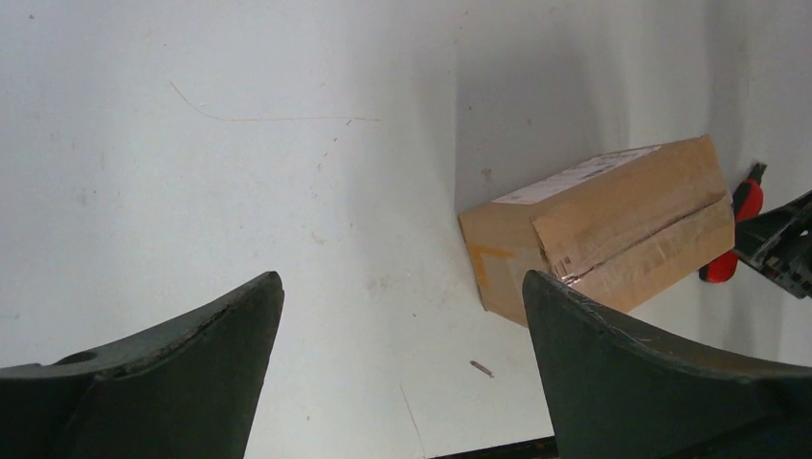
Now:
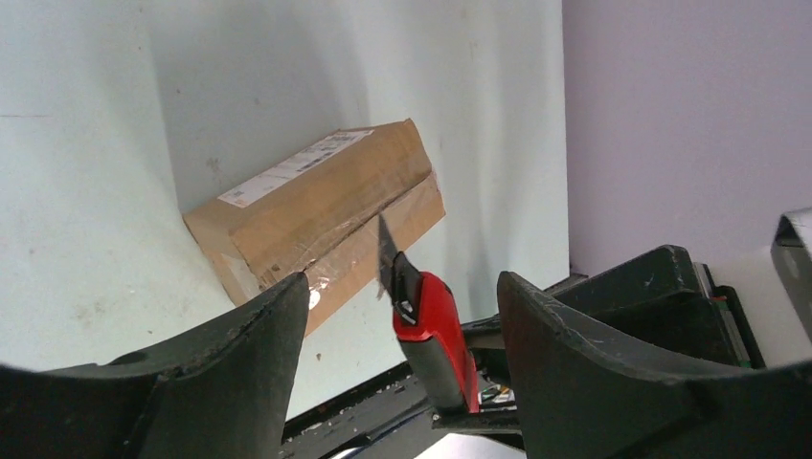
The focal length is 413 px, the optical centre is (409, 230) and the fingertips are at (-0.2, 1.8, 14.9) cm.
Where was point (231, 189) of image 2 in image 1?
[503, 196]
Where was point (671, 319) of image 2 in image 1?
out of view
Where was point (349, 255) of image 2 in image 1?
[633, 266]
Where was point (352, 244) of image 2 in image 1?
[637, 254]
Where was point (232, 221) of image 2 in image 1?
[527, 212]
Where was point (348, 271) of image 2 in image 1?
[629, 281]
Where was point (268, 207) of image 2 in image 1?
[564, 201]
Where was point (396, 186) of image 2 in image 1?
[688, 203]
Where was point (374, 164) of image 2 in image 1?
[665, 178]
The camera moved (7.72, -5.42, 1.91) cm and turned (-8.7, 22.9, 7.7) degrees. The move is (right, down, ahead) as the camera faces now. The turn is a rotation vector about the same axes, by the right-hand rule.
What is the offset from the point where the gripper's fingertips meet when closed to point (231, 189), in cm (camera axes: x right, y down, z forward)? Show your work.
Match in image 1: (503, 196)
Lens distortion: small
Without the rotation = (503, 196) rotated by (8.7, -22.9, -7.7) degrees = (326, 130)
Parallax in x = 326 - 231 = 95 px
Pixels from centre = 326 - 409 = -83 px
Depth = (focal length × move right - pixels from centre × move ahead) / parallax = (413 × 7.72 - (-83) × 1.91) / 95 = (3188.36 - (-158.53)) / 95 = 3346.89 / 95 = 35.2 cm
Right of the camera = (x - centre x) × depth / focal length = (231 - 409) × 35.2 / 413 = -15.2 cm
Down from the camera = (y - centre y) × depth / focal length = (189 - 230) × 35.2 / 413 = -3.5 cm
From the fingertips = (right, down, depth) - fingertips = (-15.2, -3.5, 35.2) - (-0.2, 1.8, 14.9) = (-15.0, -5.3, 20.3) cm
If I closed now, would that point be between the fingertips? no
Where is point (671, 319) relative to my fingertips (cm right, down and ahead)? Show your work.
Match in image 1: out of view, so can't triangulate
Depth ≈ 16.7 cm
Right of the camera = (x - centre x) × depth / focal length = (671 - 409) × 16.7 / 413 = 10.6 cm
Down from the camera = (y - centre y) × depth / focal length = (319 - 230) × 16.7 / 413 = 3.6 cm
From the fingertips = (right, down, depth) - fingertips = (10.6, 3.6, 16.7) - (-0.2, 1.8, 14.9) = (10.8, 1.8, 1.8) cm
If I closed now, would that point be between the fingertips? no
